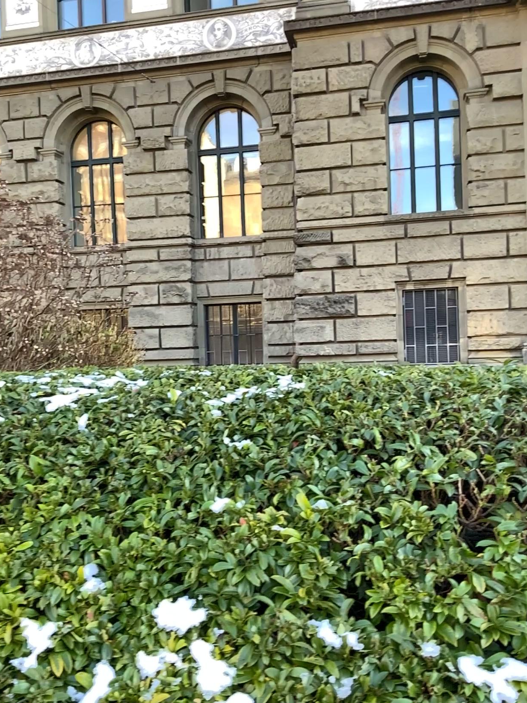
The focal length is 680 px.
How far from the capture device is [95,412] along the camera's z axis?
2.81 metres

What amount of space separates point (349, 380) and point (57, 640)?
1.75m

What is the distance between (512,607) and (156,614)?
3.12ft

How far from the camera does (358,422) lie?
257 cm

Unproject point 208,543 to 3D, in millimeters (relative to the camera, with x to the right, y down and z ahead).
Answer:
(-169, 585, 2076)

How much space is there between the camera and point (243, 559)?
2.01 m

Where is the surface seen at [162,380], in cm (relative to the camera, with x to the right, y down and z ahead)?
(-48, 14, 325)

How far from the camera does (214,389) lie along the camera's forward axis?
3.04 metres

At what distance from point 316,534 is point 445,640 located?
19.2 inches

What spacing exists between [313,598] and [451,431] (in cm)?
88

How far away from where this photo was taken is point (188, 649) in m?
1.80

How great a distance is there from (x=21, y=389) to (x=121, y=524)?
123cm

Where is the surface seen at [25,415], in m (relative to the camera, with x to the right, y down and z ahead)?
(-0.99, 0.27, 2.83)

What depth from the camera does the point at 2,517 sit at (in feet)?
7.38

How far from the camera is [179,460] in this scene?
2489 mm

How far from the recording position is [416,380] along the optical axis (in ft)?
10.1

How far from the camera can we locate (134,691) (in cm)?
171

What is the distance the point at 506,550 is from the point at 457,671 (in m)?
0.40
